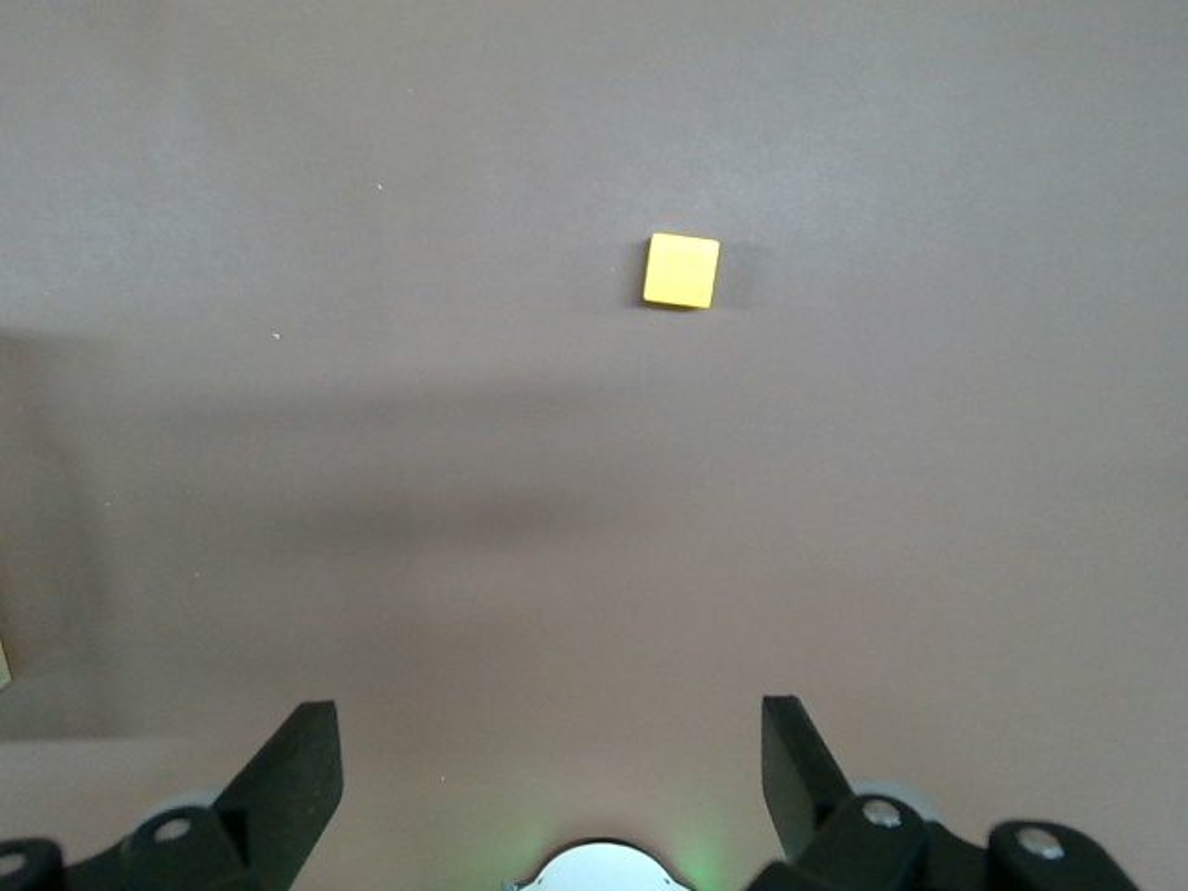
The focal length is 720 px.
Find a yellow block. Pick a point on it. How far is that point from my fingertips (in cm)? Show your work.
Where the fingertips would meet: pixel (551, 710), depth ≈ 16.4 cm
Yellow block: pixel (682, 260), depth ≈ 53.5 cm
Forward = object depth - fingertip depth = 53.5 - 16.4 = 37.1 cm
Right of the fingertips ≈ 7.3 cm
Down from the fingertips ≈ -19.9 cm
Total distance = √(forward² + right² + down²) = √(37.1² + 7.3² + (-19.9)²) = 42.7 cm
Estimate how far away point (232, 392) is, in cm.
62.1
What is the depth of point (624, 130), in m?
0.558
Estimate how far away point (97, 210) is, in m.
0.590
